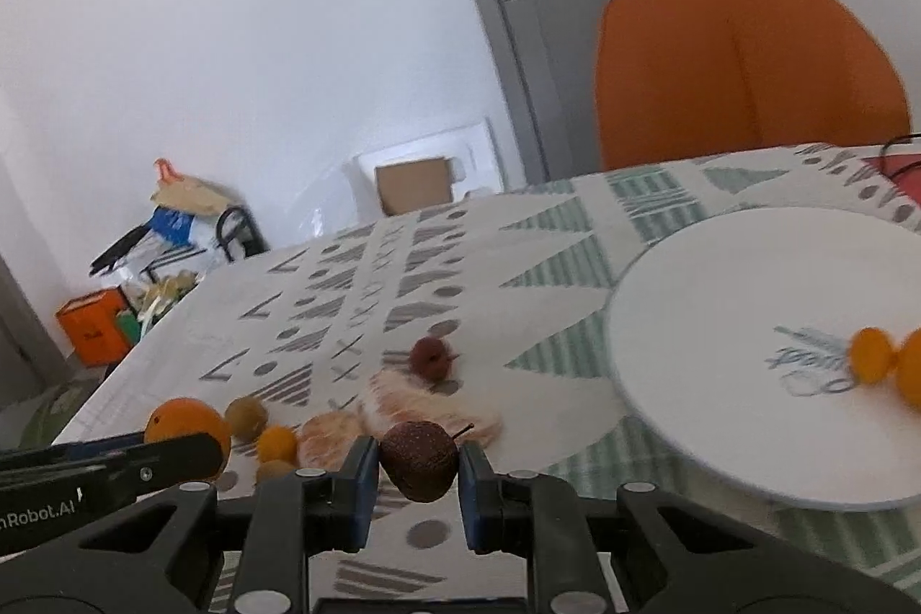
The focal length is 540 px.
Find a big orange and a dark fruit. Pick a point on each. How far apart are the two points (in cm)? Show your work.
Big orange: pixel (180, 416), depth ≈ 20.9 cm
Dark fruit: pixel (416, 451), depth ≈ 13.0 cm
Difference in the image plane ≈ 10.1 cm
Depth difference = 20.9 - 13.0 = 7.9 cm
Distance = sqrt(difference in the image plane^2 + depth difference^2) = sqrt(10.1^2 + 7.9^2) = 12.8 cm
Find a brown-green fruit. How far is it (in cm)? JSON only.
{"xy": [248, 416], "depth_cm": 29.9}
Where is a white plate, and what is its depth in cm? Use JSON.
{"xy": [732, 324], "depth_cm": 24.1}
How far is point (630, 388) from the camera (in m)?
0.195
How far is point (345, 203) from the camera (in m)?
1.626
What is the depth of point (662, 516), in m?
0.080
